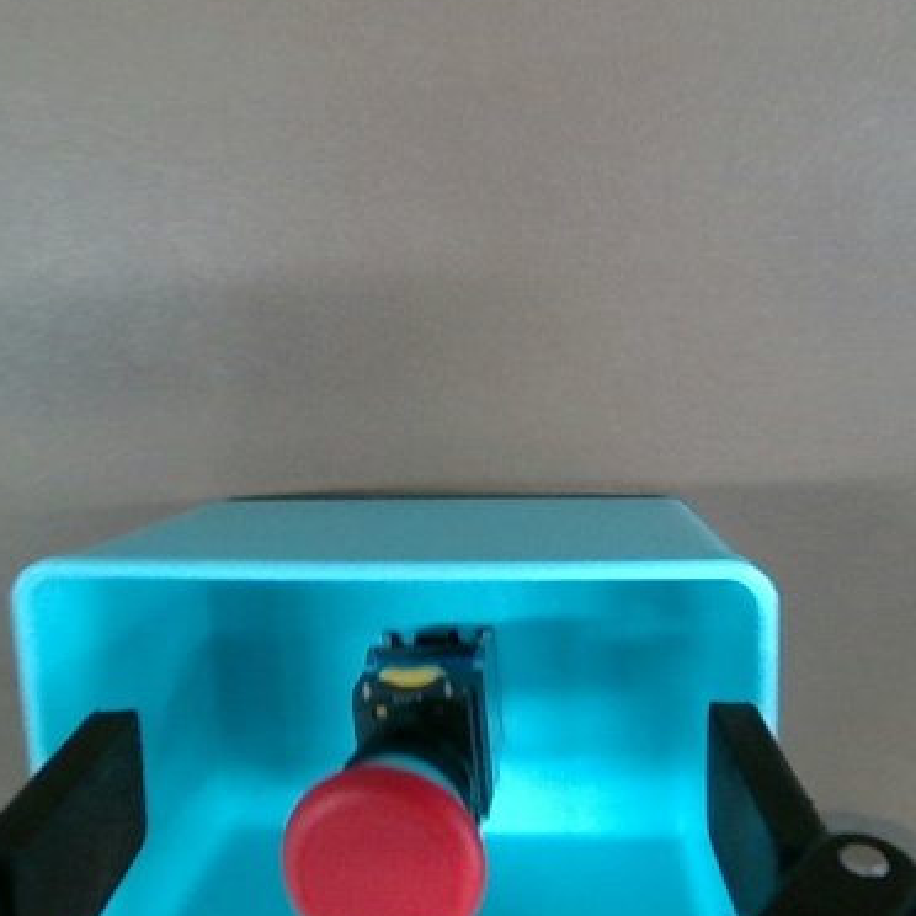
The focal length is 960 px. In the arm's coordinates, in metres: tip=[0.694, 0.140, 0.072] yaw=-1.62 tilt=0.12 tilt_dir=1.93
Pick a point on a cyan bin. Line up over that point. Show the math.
Cyan bin: at (397, 538)
Going straight down, the gripper lands at: (484, 568)
Offset right in the image ~ -0.012 m
Offset up in the image ~ 0.023 m
Image right, in the arm's axes = (cos(yaw), sin(yaw)) = (cos(-1.62), sin(-1.62)) = (-0.049, -0.999)
Image up, in the arm's axes = (-sin(yaw), cos(yaw)) = (0.999, -0.049)
Move = offset right * image right + offset up * image up = -0.012 * (-0.049, -0.999) + 0.023 * (0.999, -0.049) = (0.024, 0.011) m
Goal = tip + move = (0.694, 0.140) + (0.024, 0.011) = (0.718, 0.151) m
Distance to move = sqrt(0.024**2 + 0.011**2) = 0.026 m
Already lined up (within 0.02 m)? 0.026 >= 0.02, so no
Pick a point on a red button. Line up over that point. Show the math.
Red button: at (387, 855)
Going straight down, the gripper lands at: (484, 568)
Offset right in the image ~ -0.010 m
Offset up in the image ~ -0.027 m
Image right, in the arm's axes = (cos(yaw), sin(yaw)) = (cos(-1.62), sin(-1.62)) = (-0.049, -0.999)
Image up, in the arm's axes = (-sin(yaw), cos(yaw)) = (0.999, -0.049)
Move = offset right * image right + offset up * image up = -0.010 * (-0.049, -0.999) + (-0.027) * (0.999, -0.049) = (-0.026, 0.011) m
Goal = tip + move = (0.694, 0.140) + (-0.026, 0.011) = (0.668, 0.151) m
Distance to move = sqrt((-0.026)**2 + 0.011**2) = 0.028 m
Already lined up (within 0.02 m)? 0.028 >= 0.02, so no
